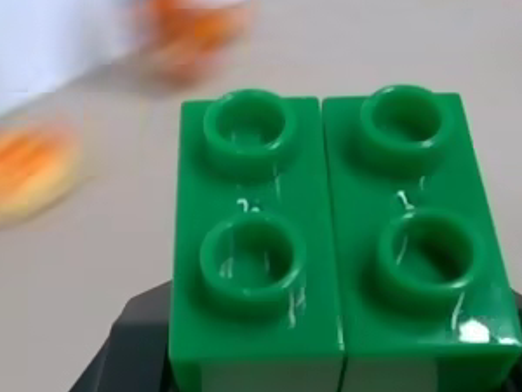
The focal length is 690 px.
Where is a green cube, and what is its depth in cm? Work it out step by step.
Position in the image: (256, 324)
Edges: (174, 264), (334, 257)
Size in the image = √((334 − 174)² + (264 − 257)²) = 160 px
Real size ≈ 1.7 cm
Distance = focal length × real size ÷ size in the image = 690 × 1.7 ÷ 160 = 7.3 cm
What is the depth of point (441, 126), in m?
0.077
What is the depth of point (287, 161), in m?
0.077
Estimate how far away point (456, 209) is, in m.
0.075
